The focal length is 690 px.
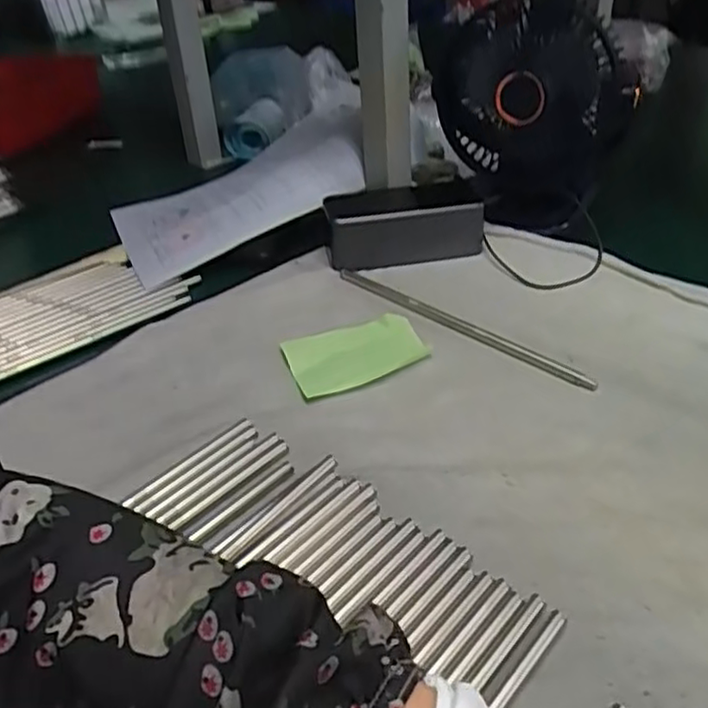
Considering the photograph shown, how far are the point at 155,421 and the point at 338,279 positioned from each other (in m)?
0.209

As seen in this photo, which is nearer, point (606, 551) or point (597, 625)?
point (597, 625)

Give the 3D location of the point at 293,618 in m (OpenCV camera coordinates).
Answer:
(-0.019, 0.085, 0.223)

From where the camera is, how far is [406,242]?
1.939ft

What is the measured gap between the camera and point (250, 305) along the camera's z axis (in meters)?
0.547

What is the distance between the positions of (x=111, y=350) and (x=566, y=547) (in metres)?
0.345

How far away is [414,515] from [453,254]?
0.309 metres

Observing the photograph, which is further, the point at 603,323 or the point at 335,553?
the point at 603,323

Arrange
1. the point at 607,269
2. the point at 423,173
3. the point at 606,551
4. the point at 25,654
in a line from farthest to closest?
the point at 423,173, the point at 607,269, the point at 606,551, the point at 25,654

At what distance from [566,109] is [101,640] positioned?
0.527m

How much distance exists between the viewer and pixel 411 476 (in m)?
0.386

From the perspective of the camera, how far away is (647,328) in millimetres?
495

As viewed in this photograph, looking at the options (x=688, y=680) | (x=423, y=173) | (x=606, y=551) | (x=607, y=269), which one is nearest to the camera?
(x=688, y=680)

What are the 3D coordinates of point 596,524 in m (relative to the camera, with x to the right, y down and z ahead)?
(0.124, 0.087, 0.353)

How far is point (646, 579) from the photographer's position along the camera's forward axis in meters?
0.324

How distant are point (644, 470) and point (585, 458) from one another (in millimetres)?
31

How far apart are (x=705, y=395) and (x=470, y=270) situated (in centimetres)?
21.8

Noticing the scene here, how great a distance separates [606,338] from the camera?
1.594ft

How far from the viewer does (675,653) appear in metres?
0.292

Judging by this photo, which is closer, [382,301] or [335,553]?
[335,553]

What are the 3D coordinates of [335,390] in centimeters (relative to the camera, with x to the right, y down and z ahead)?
(-1.2, 2.4, 44.8)

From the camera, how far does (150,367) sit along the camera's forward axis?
499mm

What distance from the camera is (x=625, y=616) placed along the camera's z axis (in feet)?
1.013
